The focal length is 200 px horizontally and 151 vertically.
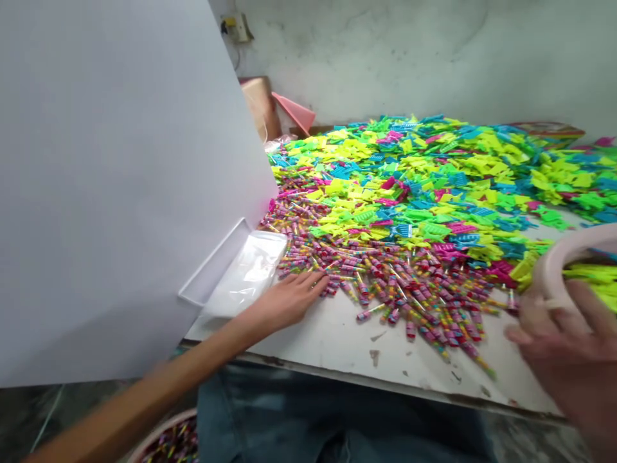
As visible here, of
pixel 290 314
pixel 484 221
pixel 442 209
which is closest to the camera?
pixel 290 314

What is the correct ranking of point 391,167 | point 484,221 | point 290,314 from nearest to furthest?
point 290,314
point 484,221
point 391,167

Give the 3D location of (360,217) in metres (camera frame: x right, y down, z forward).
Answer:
(0.133, -0.048, 0.514)

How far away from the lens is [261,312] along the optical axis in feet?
0.950

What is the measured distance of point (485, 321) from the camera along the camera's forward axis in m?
0.335

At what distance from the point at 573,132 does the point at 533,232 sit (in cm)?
72.0

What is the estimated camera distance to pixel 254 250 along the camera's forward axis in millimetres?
469

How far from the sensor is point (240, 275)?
416 millimetres

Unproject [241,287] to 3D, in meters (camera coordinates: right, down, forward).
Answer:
(-0.126, 0.139, 0.388)

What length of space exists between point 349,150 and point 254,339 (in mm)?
817

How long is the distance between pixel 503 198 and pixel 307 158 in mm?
632

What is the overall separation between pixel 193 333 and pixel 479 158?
94.2cm

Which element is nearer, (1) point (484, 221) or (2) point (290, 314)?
(2) point (290, 314)

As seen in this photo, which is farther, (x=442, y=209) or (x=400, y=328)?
(x=442, y=209)

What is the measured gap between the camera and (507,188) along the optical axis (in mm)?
580

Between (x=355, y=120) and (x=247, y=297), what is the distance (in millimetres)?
1133

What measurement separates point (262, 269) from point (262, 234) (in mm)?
117

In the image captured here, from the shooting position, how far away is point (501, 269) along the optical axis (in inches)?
15.68

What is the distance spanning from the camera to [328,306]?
1.250 feet

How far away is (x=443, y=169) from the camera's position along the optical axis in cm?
63.3

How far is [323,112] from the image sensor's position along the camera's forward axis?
3.246ft

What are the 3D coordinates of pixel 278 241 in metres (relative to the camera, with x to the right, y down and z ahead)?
(-0.071, 0.032, 0.484)

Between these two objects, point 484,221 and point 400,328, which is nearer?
point 400,328
